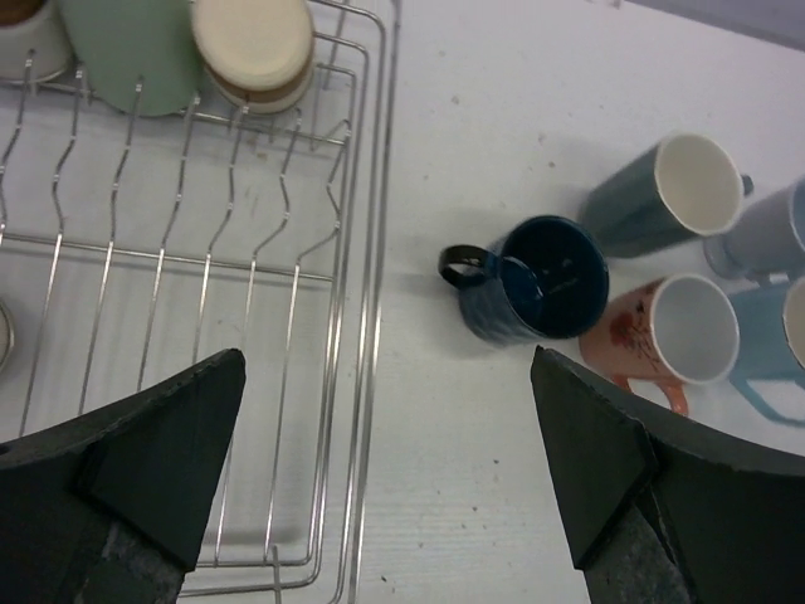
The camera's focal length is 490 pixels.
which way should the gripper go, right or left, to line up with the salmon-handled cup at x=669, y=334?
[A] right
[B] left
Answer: A
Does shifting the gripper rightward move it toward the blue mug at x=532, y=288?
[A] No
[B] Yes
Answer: B
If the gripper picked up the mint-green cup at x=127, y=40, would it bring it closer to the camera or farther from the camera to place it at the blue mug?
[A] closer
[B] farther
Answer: B
